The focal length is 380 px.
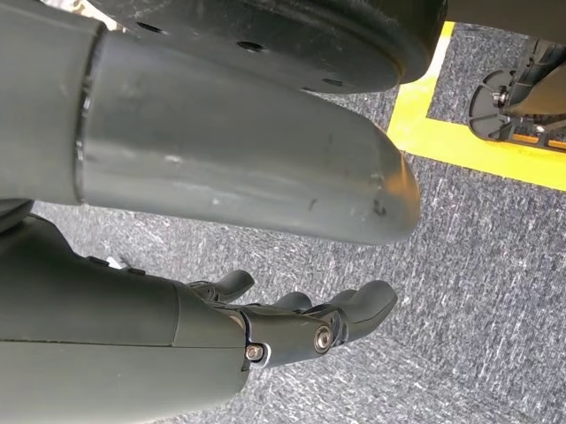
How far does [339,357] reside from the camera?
77.3cm

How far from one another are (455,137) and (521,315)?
11.79 inches

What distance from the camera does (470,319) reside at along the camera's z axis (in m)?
0.605

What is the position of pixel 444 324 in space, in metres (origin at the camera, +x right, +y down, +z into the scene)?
(0.274, 0.191, 0.634)

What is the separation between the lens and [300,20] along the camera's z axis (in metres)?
0.089

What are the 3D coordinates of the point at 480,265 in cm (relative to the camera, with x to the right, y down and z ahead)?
(31.6, 8.5, 59.8)

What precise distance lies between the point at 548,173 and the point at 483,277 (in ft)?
0.598

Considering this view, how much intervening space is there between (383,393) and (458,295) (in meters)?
0.243

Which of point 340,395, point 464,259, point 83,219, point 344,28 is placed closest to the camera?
point 344,28

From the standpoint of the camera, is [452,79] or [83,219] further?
[83,219]

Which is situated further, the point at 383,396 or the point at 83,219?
the point at 83,219

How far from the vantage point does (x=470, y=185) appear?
0.612m

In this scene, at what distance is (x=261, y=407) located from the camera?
91.7 centimetres

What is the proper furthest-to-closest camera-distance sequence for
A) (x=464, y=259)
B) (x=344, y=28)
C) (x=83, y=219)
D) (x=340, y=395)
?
(x=83, y=219)
(x=340, y=395)
(x=464, y=259)
(x=344, y=28)

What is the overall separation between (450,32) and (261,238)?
1.899ft

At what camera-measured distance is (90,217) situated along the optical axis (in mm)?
1595

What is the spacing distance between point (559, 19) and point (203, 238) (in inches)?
39.36

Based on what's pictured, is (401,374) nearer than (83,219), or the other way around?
(401,374)

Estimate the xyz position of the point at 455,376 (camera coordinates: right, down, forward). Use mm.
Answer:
(286, 274, 619)

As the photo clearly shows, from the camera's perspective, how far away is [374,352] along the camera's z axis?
720mm

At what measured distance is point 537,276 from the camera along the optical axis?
1.783 feet

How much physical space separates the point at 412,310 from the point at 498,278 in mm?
157

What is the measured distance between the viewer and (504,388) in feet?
1.866
